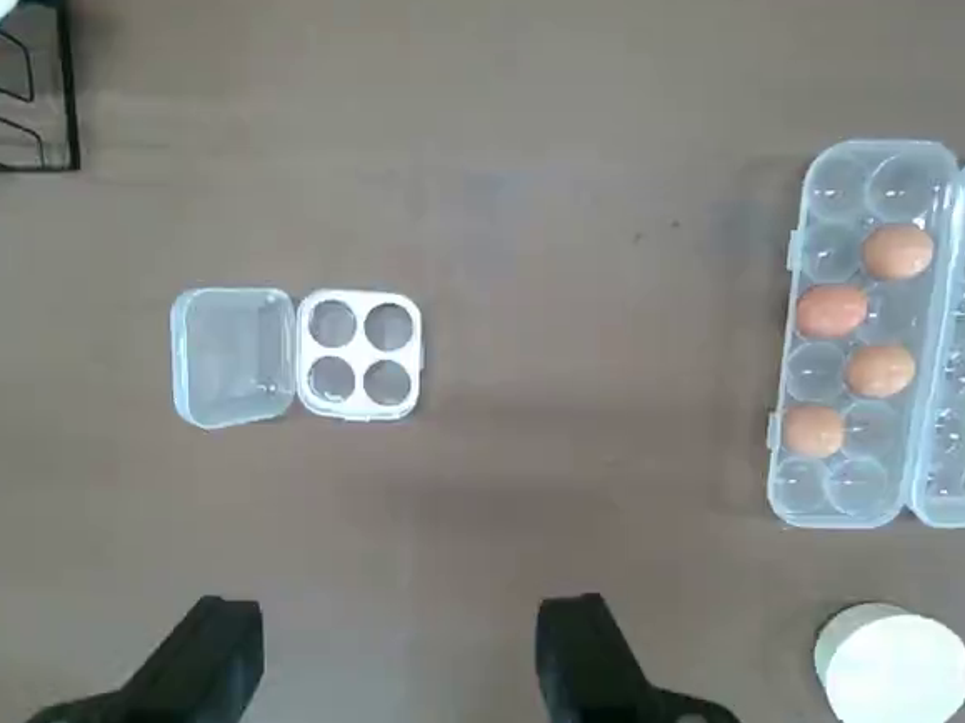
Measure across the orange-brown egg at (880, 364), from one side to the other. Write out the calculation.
True span ≈ 4.1 cm
Edge pixels: (880, 345), (880, 397)
Apparent span = 397 - 345 = 52 px
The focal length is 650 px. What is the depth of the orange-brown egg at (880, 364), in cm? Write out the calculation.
Distance from the camera = focal length · true span / apparent span = 650 · 4.1 / 52 = 51.2 cm
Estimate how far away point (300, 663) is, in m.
0.621
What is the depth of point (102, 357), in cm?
57.3
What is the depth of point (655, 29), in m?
0.498
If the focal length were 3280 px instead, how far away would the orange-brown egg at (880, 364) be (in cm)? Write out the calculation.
Distance from the camera = focal length · true span / apparent span = 3280 · 4.1 / 52 = 258.6 cm
